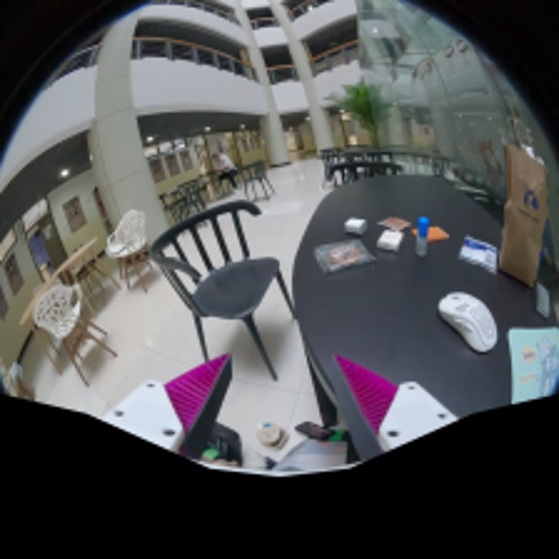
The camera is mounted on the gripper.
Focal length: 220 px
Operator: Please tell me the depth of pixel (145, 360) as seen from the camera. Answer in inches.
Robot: 54.9
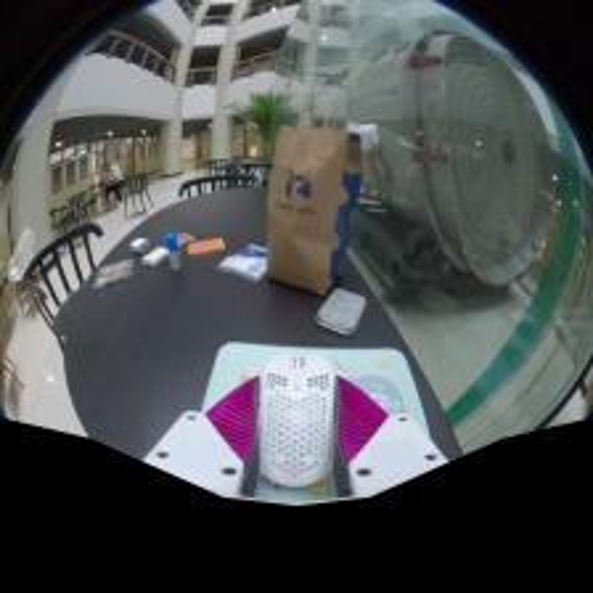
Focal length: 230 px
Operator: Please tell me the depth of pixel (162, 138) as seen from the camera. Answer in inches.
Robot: 200.4
